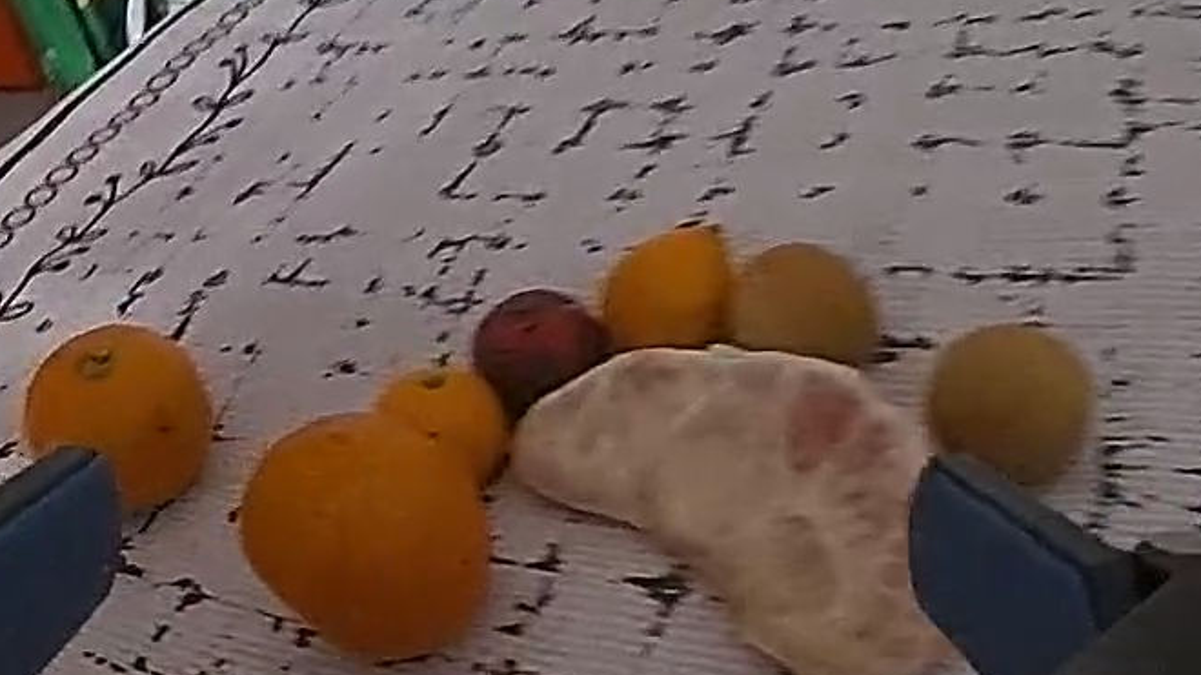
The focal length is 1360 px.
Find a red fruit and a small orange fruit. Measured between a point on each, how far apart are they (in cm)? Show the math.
Red fruit: pixel (537, 339), depth ≈ 25.0 cm
Small orange fruit: pixel (122, 397), depth ≈ 25.0 cm
Offset across the image ≈ 8.0 cm
Depth offset = 25.0 − 25.0 = 0.0 cm
Straight-line distance = √(offset across the image² + depth offset²) = √(8.0² + 0.0²) = 8.0 cm
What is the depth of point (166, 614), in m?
0.234
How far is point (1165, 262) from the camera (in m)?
0.238
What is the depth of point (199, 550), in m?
0.247
